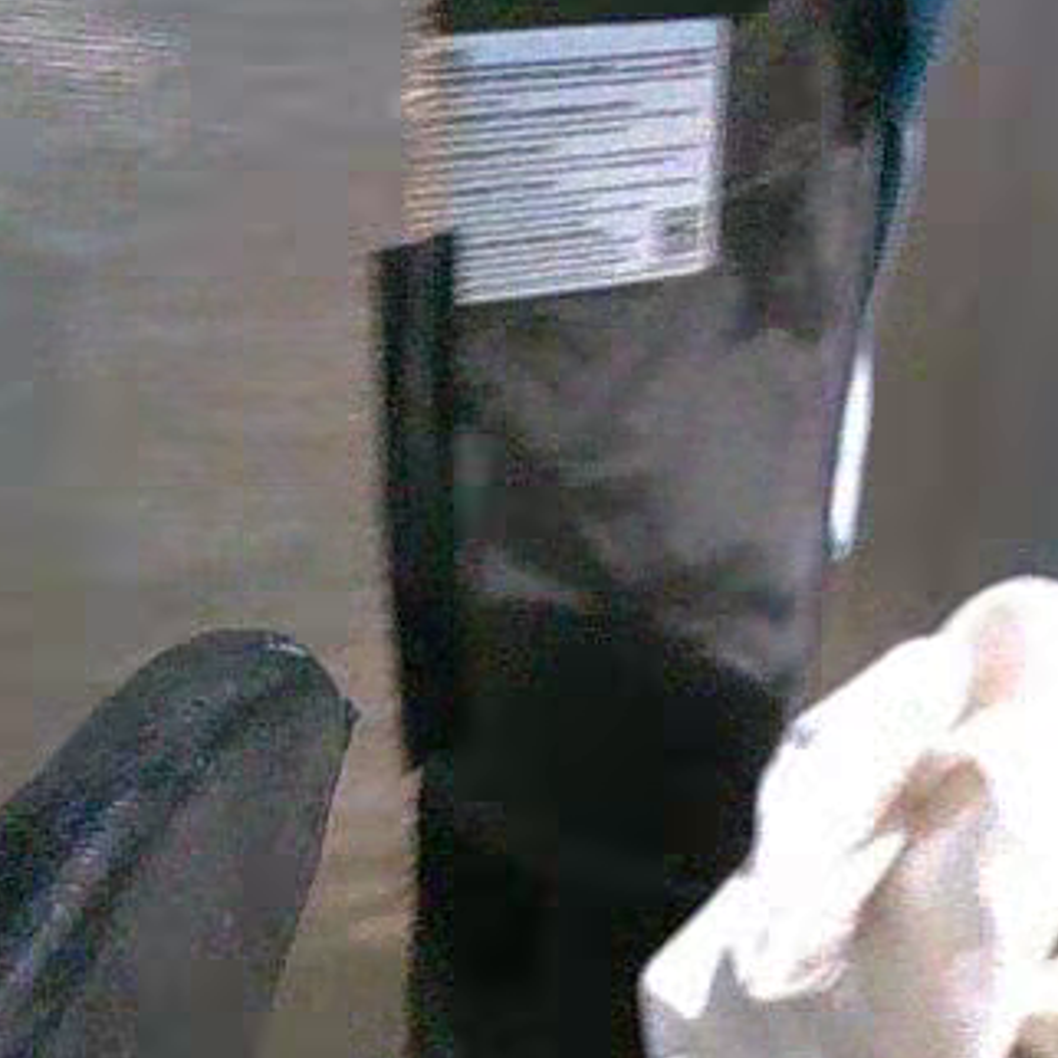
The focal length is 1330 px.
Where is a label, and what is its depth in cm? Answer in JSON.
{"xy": [576, 159], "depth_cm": 24.0}
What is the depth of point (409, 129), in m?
0.222
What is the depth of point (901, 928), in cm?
19.2
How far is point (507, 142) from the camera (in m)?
0.232
